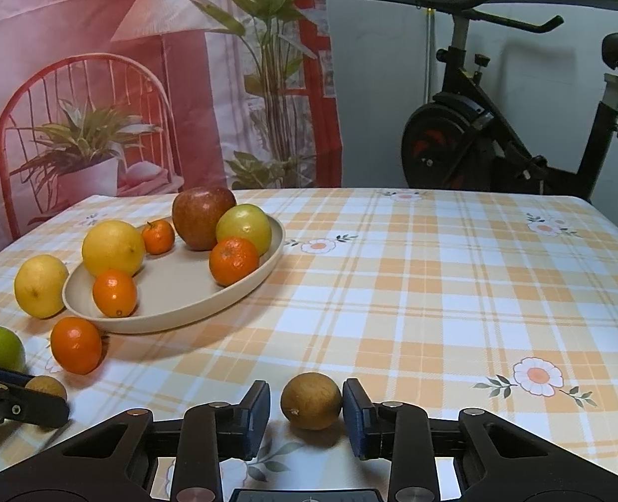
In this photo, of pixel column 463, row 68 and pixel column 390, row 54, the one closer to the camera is pixel column 463, row 68.
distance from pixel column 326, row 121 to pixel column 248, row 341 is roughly 940 millimetres
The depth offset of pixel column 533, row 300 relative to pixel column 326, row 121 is -822 millimetres.
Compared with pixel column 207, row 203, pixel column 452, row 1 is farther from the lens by 528 millimetres.
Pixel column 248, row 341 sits 225 millimetres from the camera.
